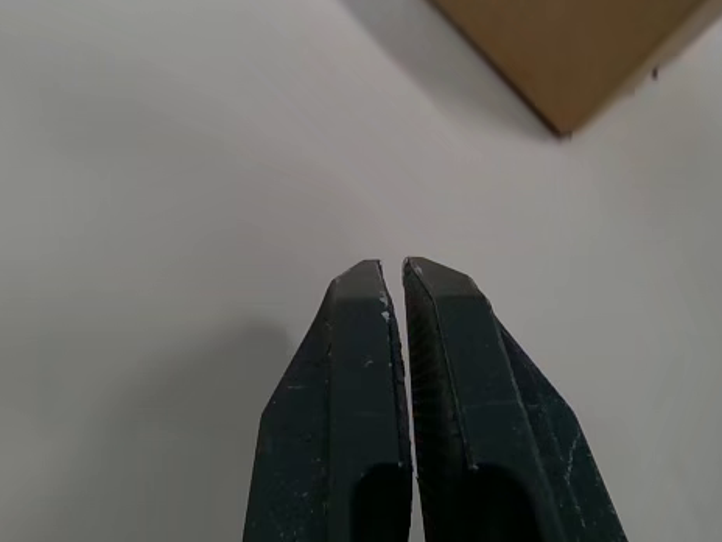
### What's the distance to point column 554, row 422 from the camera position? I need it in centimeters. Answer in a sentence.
Point column 554, row 422 lies at roughly 6.5 cm from the camera.

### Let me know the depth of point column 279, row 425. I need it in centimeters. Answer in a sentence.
The z-distance from the camera to point column 279, row 425 is 6.5 cm.

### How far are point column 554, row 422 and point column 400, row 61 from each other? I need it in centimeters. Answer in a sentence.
The actual distance between point column 554, row 422 and point column 400, row 61 is close to 13.7 cm.

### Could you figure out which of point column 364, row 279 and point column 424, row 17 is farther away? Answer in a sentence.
Of point column 364, row 279 and point column 424, row 17, the one farther from the camera is point column 424, row 17.

